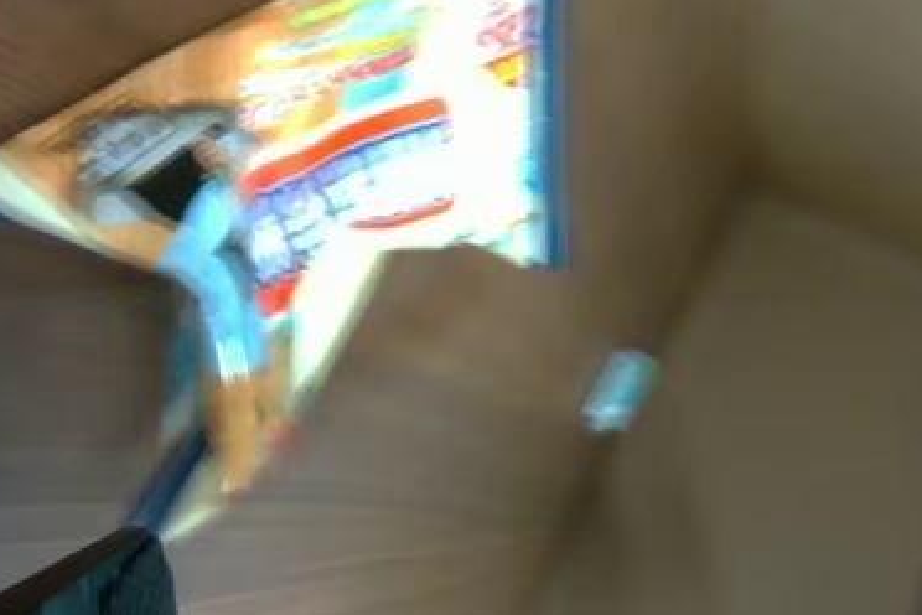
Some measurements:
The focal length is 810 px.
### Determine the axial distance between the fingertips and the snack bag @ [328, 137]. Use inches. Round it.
6 inches

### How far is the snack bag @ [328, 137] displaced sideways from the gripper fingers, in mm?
Left by 71 millimetres

